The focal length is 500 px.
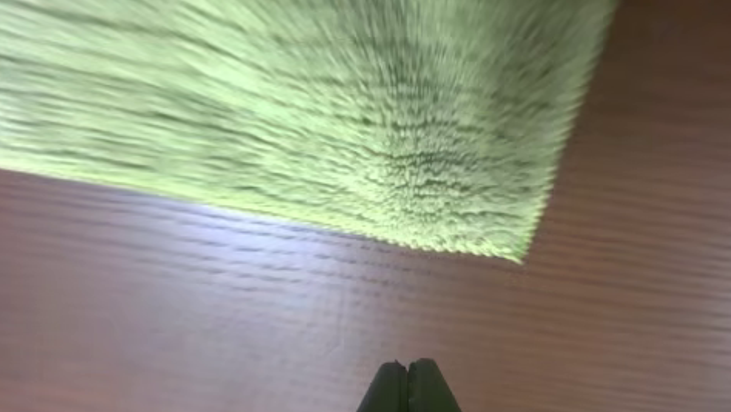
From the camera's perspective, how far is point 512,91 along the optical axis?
111mm

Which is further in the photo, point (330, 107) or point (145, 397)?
point (145, 397)

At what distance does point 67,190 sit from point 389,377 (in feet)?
0.343

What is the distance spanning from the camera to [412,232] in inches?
5.24

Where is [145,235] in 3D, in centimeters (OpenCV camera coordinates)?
(-6.1, 0.8, 14.4)

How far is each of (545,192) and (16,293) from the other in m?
0.161

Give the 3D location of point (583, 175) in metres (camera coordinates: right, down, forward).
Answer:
(0.054, -0.008, 0.120)

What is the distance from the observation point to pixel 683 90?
0.107 metres

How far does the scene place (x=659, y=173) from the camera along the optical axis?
0.387ft

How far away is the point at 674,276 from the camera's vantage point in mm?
134

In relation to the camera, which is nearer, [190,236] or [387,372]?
[387,372]

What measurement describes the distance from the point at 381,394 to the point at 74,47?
0.329 feet

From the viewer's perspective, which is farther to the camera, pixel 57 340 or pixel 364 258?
pixel 57 340

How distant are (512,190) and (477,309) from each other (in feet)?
0.138

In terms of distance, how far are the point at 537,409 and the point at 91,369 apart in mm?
157

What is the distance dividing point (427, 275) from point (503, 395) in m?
0.060

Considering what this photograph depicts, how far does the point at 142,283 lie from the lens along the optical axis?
0.154 meters

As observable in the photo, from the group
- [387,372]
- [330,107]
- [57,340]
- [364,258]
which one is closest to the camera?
[387,372]

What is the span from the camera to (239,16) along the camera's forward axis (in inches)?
4.21

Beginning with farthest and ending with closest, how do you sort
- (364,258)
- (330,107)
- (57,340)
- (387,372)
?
(57,340) → (364,258) → (330,107) → (387,372)

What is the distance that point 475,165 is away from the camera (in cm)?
12.2

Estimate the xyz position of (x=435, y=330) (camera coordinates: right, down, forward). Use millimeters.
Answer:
(22, 39, 154)

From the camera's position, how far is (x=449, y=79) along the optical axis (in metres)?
0.111
